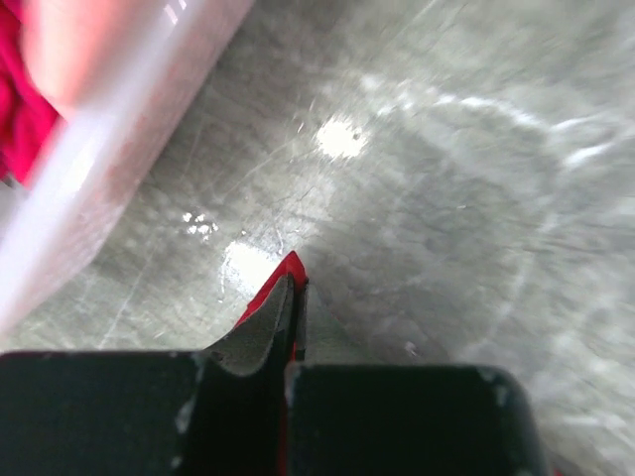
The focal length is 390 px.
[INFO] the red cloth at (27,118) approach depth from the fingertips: 7.6 cm
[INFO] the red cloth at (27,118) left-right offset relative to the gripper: left by 13.1 cm
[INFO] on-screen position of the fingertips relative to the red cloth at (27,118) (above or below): below
